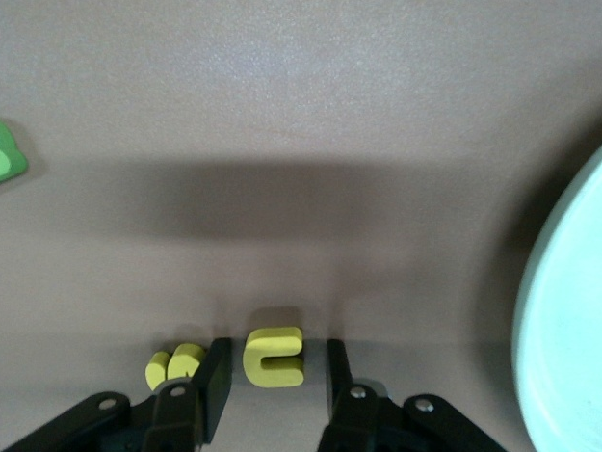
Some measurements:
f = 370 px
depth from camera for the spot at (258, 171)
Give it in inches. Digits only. 5.4
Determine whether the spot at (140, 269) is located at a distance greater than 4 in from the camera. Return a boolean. true
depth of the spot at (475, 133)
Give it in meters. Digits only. 0.133
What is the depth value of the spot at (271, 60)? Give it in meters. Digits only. 0.128
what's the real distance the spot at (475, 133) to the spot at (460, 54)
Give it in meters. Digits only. 0.028
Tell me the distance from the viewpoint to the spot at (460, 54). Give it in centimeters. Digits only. 12.6
